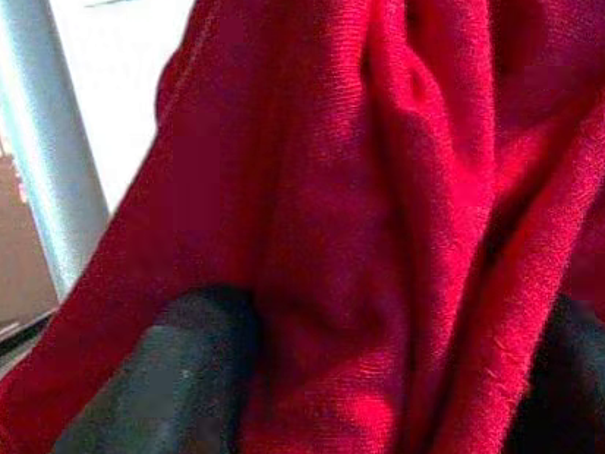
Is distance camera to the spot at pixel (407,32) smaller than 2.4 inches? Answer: No
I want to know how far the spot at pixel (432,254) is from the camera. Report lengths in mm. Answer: ~74 millimeters
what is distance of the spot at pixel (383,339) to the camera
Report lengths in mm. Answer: ~78 millimeters
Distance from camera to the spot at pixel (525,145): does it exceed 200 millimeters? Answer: No
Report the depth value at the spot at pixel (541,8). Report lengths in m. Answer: ~0.082 meters
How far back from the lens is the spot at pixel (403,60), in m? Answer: ~0.077 meters
